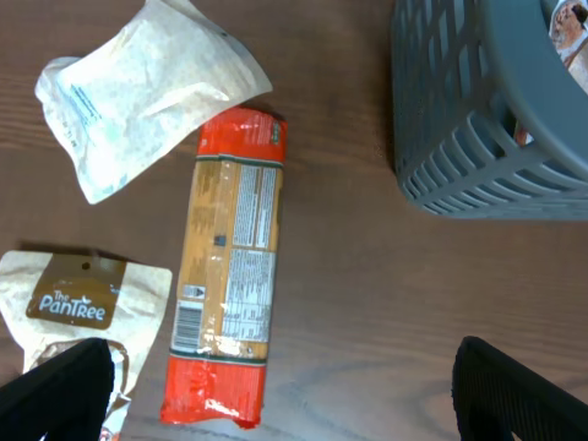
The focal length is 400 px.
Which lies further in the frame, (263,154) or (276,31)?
(276,31)

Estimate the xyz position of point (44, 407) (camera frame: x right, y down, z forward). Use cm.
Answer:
(-4.6, 3.4, 7.0)

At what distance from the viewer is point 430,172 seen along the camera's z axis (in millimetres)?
281

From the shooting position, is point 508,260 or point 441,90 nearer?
point 441,90

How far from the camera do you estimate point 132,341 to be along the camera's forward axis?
14.05 inches

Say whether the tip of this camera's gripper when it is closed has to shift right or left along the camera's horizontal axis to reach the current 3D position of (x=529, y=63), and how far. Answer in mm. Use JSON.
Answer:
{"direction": "right", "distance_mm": 80}

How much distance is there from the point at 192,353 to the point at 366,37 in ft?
1.191

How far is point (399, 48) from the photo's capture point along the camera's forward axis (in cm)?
35.9

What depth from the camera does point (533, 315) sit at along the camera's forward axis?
1.283 ft

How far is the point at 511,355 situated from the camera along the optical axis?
38.5 centimetres

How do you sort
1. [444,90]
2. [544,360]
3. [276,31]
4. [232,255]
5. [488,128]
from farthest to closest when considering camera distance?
[276,31]
[544,360]
[232,255]
[444,90]
[488,128]

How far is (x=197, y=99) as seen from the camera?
1.232 feet

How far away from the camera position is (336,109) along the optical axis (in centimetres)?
41.4

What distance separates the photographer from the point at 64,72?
343mm

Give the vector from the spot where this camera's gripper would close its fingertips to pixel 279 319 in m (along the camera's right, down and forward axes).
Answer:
(-0.007, 0.060, 0.284)

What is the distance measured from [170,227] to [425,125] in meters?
0.249

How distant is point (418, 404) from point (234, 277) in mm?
207

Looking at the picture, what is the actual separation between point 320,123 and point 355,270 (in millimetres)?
153

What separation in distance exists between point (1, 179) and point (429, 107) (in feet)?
1.332

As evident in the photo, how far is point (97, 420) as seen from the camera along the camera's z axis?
0.088m

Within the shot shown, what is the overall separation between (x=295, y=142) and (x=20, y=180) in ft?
0.929

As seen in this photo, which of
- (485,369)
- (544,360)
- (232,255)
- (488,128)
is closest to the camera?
(485,369)

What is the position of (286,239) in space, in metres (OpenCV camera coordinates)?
(-0.008, 0.019, 0.390)

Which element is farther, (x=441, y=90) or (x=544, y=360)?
(x=544, y=360)

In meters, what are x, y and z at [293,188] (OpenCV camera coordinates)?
(-0.001, -0.032, 0.399)

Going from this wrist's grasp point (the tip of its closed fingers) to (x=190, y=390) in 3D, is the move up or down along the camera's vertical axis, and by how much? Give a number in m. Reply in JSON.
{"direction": "down", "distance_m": 0.113}

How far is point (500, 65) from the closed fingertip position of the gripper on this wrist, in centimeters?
11.4
